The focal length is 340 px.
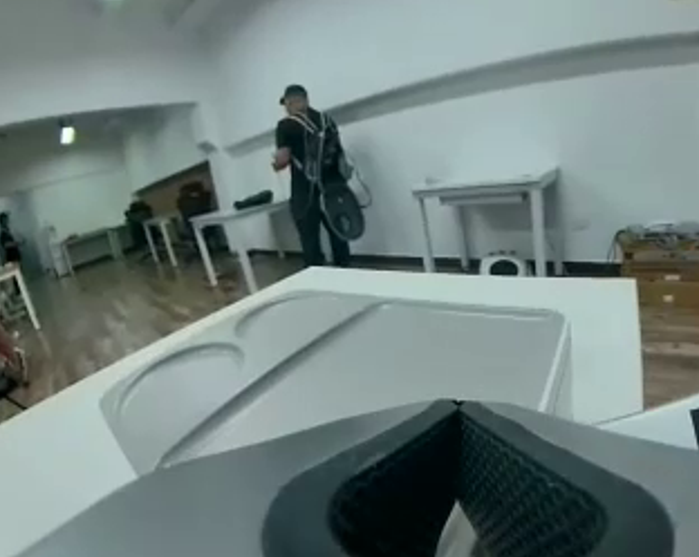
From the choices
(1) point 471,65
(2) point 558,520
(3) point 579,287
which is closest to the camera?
(2) point 558,520

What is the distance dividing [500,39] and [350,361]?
89.08 inches

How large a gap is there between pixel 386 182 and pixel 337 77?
0.983m

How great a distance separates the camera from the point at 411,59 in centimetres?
208.9

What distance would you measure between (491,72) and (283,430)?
2.378 meters

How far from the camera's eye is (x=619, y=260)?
1685mm

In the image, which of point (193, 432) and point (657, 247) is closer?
point (193, 432)

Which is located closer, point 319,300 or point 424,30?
point 319,300

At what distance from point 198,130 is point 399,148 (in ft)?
9.443

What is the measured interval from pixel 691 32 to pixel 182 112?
540.8 cm

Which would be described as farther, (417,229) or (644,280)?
(417,229)

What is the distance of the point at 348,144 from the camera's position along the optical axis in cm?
288.9

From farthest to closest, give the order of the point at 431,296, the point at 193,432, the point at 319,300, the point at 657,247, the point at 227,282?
the point at 227,282, the point at 657,247, the point at 431,296, the point at 319,300, the point at 193,432

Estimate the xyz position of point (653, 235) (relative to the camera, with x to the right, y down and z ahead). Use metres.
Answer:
(1.599, -0.191, 1.327)

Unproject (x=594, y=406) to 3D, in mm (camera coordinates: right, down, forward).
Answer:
(169, 100, 198)

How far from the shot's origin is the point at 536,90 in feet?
5.494

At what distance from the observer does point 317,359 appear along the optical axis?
20.7 cm

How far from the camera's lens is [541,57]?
1535 millimetres

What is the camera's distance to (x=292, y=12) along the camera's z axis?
262.4cm

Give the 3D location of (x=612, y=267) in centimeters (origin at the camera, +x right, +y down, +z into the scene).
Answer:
(165.7, -3.0, 173.6)

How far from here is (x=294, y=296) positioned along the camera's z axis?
313 mm

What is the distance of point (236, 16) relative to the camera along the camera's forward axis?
3.139 meters

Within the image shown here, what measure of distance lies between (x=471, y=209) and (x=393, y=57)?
4.224 ft
